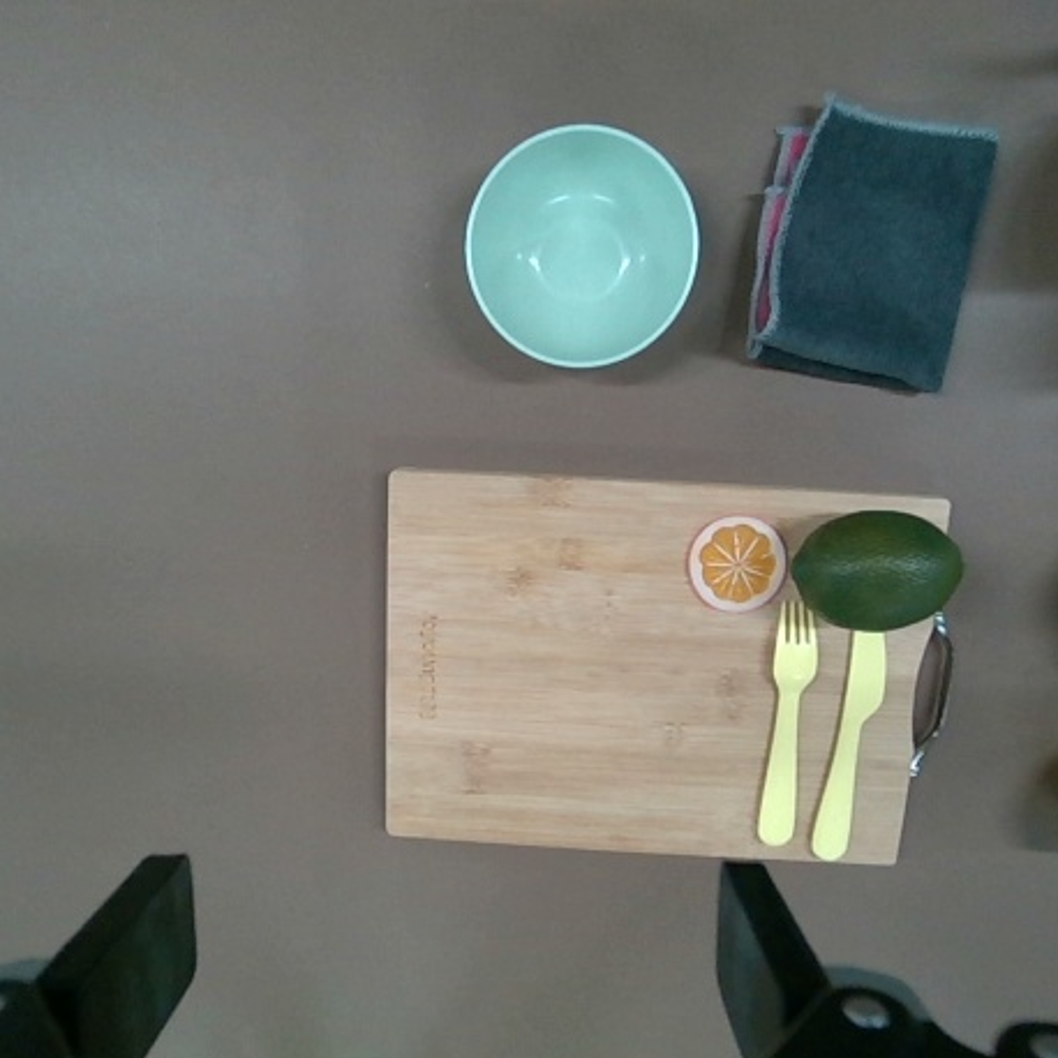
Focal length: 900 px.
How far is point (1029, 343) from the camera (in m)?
0.507
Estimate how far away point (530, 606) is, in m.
0.542
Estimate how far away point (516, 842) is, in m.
0.577
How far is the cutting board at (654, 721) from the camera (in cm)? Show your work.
Physical size ≈ 23.6 cm
Edges: (646, 850), (669, 484)
Size in the image = sqrt((669 - 646)^2 + (850 - 484)^2) = 367 px
Depth = focal length * physical size / size in the image = 900 * 23.6 / 367 = 57.9 cm
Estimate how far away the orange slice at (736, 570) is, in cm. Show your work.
Physical size ≈ 5.6 cm
Edges: (736, 516), (736, 611)
Size in the image = 611 - 516 = 95 px
Depth = focal length * physical size / size in the image = 900 * 5.6 / 95 = 53.1 cm
